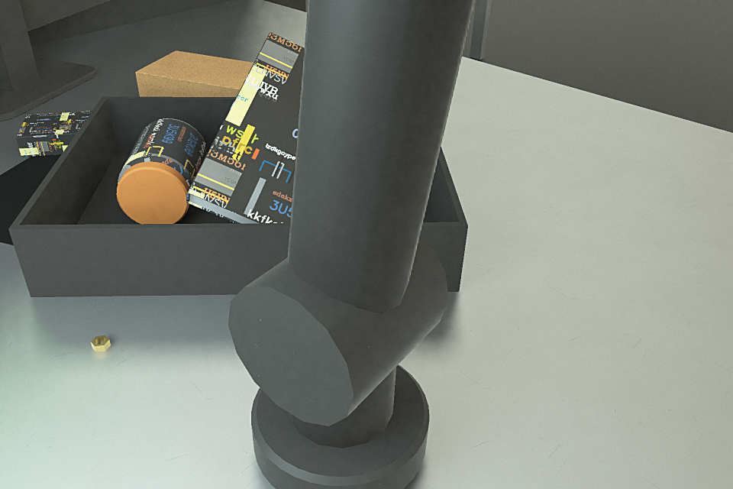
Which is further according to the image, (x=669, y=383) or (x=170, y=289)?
(x=170, y=289)

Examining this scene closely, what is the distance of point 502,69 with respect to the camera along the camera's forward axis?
1.161 meters

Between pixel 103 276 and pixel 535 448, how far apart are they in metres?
0.401

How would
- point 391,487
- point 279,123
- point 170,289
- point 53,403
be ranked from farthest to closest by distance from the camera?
point 279,123
point 170,289
point 53,403
point 391,487

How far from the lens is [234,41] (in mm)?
1247

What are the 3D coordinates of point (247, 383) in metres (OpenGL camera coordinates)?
(-0.095, -0.111, -0.533)

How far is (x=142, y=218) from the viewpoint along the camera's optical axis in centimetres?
69.5

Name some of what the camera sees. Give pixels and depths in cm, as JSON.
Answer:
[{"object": "jar", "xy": [160, 172], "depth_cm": 66.5}, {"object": "box", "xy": [49, 132], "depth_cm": 83.7}]

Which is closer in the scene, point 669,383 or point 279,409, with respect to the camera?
point 279,409

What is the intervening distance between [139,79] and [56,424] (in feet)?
1.869

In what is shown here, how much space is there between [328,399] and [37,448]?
0.791 feet

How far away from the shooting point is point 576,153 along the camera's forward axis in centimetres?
89.4

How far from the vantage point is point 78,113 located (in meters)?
0.888

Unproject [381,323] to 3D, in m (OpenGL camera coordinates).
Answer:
(0.008, -0.045, -0.378)

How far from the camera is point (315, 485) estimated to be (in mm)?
423

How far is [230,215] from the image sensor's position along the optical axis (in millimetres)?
650

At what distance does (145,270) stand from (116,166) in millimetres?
272

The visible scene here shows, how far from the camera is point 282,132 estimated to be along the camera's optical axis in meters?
0.680
